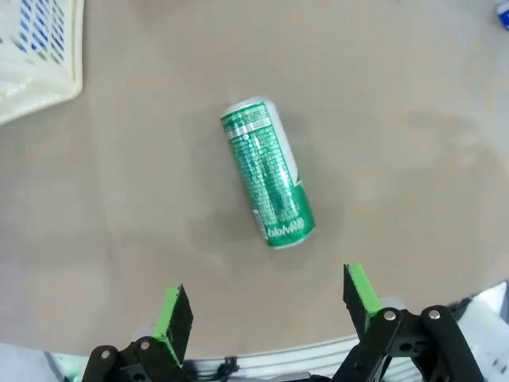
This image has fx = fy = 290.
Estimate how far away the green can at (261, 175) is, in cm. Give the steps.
True span ≈ 5.1 cm
Edges: (243, 182), (295, 163)
Apparent span = √((295 − 243)² + (182 − 163)²) = 55 px
Depth = focal length × true span ÷ apparent span = 290 × 5.1 ÷ 55 = 26.9 cm
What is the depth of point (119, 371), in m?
0.086
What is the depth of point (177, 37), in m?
0.264
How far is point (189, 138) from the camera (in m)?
0.281
